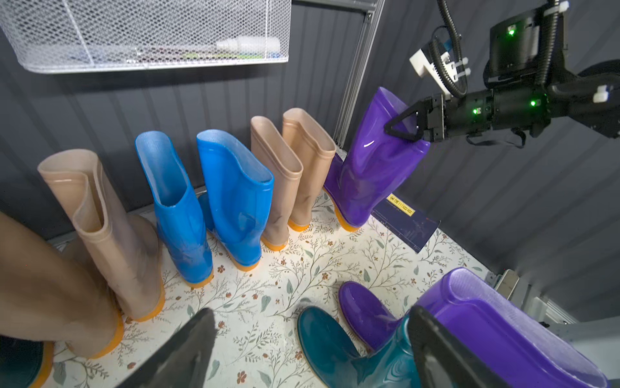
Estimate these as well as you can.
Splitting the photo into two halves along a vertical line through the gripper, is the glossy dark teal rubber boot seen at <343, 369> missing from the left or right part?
Left

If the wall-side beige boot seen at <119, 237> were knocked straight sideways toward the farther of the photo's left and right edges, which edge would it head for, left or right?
Right

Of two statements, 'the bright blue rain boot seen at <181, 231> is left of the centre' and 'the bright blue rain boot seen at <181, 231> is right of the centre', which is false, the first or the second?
The second

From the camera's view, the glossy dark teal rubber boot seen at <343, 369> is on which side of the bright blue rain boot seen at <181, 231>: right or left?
Right

